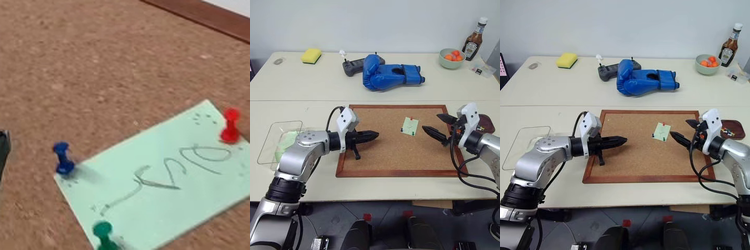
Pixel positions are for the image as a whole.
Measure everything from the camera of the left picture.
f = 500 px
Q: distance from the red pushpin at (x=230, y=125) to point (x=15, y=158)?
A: That's roughly 92 millimetres.
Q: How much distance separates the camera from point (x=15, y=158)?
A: Point (x=15, y=158) sits about 213 millimetres away.
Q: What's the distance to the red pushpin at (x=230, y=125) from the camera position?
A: Looks like 202 millimetres.
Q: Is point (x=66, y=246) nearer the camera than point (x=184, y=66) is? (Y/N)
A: Y
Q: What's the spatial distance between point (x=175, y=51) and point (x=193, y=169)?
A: It's about 79 millimetres.
